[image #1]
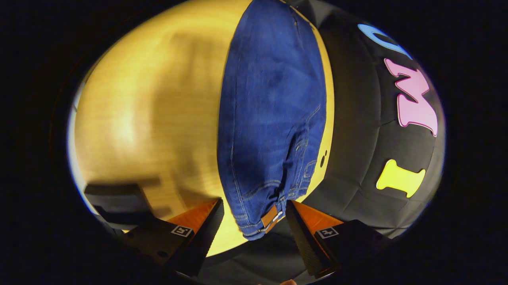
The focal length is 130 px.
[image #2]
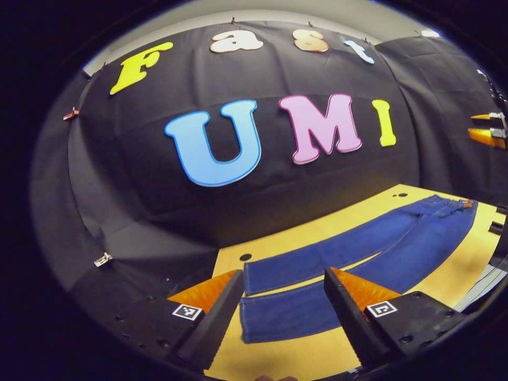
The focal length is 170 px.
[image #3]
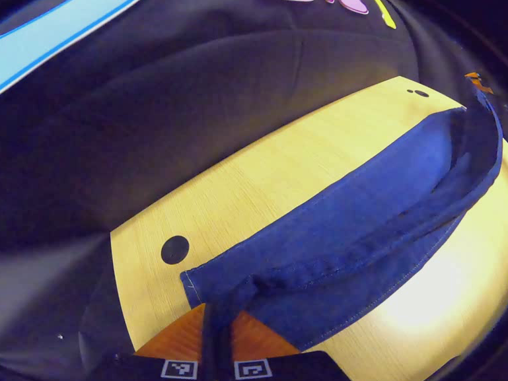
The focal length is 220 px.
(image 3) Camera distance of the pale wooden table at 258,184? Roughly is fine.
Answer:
Seen from the camera, the pale wooden table at 258,184 lies at a depth of 36 centimetres.
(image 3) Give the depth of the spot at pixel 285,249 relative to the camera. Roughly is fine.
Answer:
The distance from the camera to the spot at pixel 285,249 is 26 centimetres.
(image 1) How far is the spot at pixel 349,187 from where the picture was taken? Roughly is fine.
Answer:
In camera coordinates, the spot at pixel 349,187 has a depth of 46 centimetres.
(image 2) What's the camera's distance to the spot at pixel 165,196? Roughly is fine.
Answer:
The spot at pixel 165,196 has a depth from the camera of 58 centimetres.
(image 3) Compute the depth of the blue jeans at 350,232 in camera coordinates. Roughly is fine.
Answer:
The picture puts the blue jeans at 350,232 at a depth of 26 centimetres.
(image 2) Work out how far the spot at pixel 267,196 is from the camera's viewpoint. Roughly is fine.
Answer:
The spot at pixel 267,196 appears at a camera distance of 64 centimetres.
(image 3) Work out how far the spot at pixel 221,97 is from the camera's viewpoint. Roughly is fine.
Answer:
The estimated depth of the spot at pixel 221,97 from the camera is 26 centimetres.
